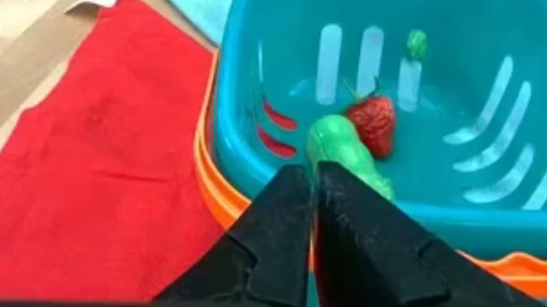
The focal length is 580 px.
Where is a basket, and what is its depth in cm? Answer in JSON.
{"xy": [526, 169], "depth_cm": 28.8}
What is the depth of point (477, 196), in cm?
30.2
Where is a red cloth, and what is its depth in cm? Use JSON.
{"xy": [79, 225], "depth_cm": 27.3}
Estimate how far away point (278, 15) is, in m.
0.346
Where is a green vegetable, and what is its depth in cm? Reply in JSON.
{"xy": [334, 142], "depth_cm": 29.2}
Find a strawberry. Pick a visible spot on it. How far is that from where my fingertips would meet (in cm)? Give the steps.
Where the fingertips would meet: at (312, 190), depth: about 11.0 cm
Strawberry: at (370, 112), depth: about 32.9 cm
Ahead = object depth - fingertip depth = 32.9 - 11.0 = 21.9 cm
Right of the fingertips: about 5.3 cm
Down from the fingertips: about -0.6 cm
Straight-line distance = sqrt(ahead^2 + right^2 + down^2) = sqrt(21.9^2 + 5.3^2 + (-0.6)^2) = 22.5 cm
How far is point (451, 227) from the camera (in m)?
0.167
